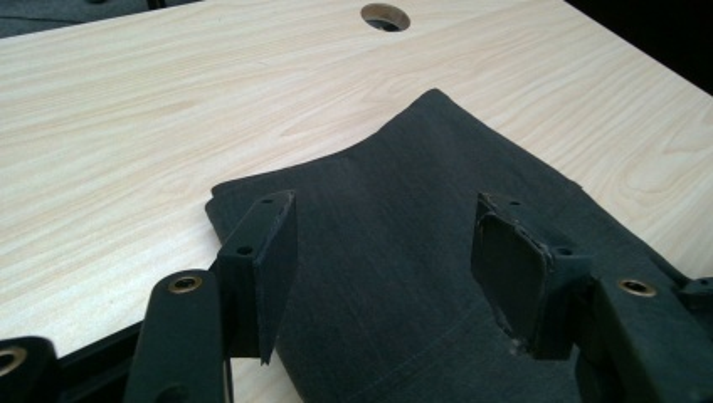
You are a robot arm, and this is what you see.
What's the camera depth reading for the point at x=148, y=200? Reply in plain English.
Measured from the camera, the point at x=148, y=200 is 20.7 cm away.
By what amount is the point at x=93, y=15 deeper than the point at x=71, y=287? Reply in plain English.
The front-to-back separation from the point at x=71, y=287 back to the point at x=93, y=15 is 102.0 cm.
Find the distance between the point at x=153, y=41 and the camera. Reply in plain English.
The point at x=153, y=41 lies at roughly 28.1 cm from the camera.
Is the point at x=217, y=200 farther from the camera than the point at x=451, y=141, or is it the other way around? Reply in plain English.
Between the point at x=217, y=200 and the point at x=451, y=141, the one lying at greater depth is the point at x=451, y=141.
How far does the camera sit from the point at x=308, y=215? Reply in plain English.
The photo places the point at x=308, y=215 at a depth of 21.1 cm.
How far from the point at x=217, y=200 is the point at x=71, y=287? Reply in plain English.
The distance from the point at x=71, y=287 to the point at x=217, y=200 is 7.9 cm.
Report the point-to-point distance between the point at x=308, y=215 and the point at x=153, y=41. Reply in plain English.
The segment joining the point at x=308, y=215 and the point at x=153, y=41 has a length of 19.9 cm.
